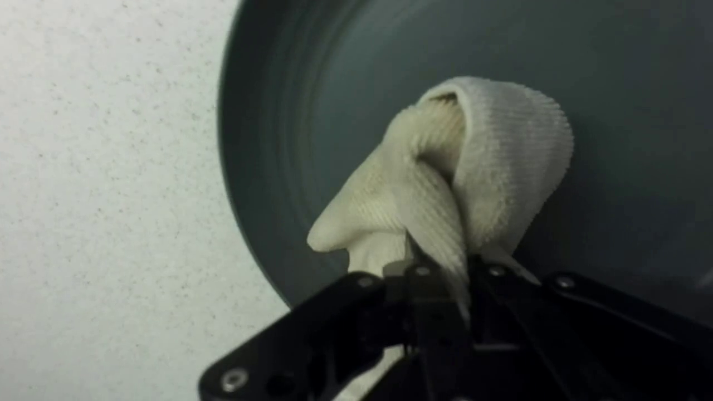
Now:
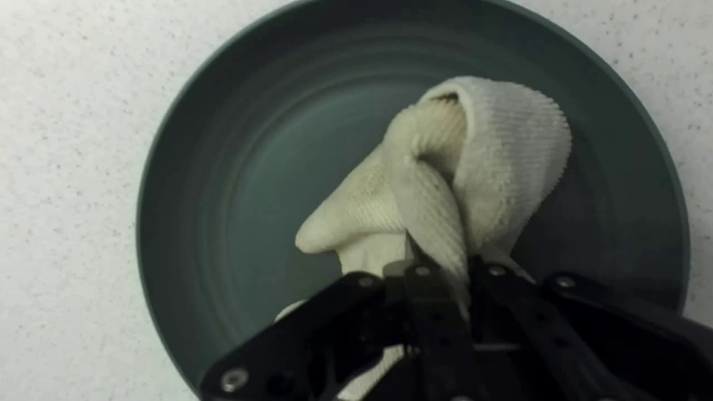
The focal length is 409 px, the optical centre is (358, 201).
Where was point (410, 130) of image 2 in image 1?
moved
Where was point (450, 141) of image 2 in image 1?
moved
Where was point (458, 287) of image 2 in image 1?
on the gripper
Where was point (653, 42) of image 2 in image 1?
out of view
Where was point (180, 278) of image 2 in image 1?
[263, 166]
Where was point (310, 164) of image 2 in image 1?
[417, 41]
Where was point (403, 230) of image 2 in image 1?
moved
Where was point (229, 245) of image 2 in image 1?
[315, 135]
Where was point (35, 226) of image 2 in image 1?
[114, 107]
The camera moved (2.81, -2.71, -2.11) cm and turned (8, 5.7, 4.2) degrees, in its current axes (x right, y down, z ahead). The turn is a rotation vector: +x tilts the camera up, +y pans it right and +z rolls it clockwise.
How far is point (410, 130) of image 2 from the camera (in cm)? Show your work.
Match in image 1: it moved, so can't triangulate
Estimated depth ≈ 14.3 cm
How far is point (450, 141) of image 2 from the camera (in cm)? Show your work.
Match in image 1: it moved, so can't triangulate
Estimated depth ≈ 14.0 cm
